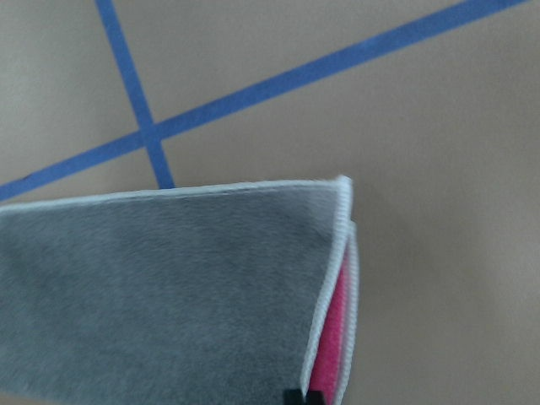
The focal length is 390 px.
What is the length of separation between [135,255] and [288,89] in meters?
0.12

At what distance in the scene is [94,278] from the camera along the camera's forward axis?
22.7 cm

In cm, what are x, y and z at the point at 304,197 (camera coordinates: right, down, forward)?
(1.7, -0.2, 20.0)

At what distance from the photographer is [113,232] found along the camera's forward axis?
222 mm

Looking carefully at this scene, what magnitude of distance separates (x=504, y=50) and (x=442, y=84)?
0.095 feet

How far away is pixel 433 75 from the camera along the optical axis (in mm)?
182

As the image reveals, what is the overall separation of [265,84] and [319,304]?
0.12 meters

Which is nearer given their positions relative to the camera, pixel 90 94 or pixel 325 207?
pixel 325 207

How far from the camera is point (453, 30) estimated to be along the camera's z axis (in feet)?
0.58

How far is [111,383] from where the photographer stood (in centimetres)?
22.7

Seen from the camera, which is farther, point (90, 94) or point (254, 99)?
point (90, 94)

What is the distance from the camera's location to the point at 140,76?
220 mm

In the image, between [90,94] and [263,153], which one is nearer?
[263,153]

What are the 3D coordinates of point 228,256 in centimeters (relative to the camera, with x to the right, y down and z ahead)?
(-2.3, 3.0, 20.9)

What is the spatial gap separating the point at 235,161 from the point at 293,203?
3.9 cm

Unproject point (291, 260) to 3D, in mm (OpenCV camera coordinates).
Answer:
(11, 31, 202)

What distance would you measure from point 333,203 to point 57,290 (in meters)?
0.17

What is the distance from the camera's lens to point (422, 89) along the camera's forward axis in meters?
0.18

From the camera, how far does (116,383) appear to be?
226mm

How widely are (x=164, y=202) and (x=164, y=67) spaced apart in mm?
75

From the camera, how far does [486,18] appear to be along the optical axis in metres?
0.17
